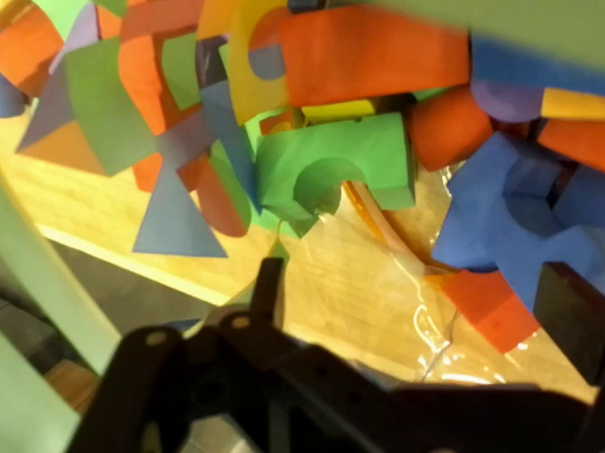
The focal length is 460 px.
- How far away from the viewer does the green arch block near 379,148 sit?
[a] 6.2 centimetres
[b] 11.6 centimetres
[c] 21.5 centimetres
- c
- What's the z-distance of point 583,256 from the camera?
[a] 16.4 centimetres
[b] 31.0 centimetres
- a
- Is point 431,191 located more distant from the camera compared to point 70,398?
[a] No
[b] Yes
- a
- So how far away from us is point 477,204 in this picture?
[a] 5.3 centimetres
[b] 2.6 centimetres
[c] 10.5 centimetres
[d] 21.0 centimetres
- d
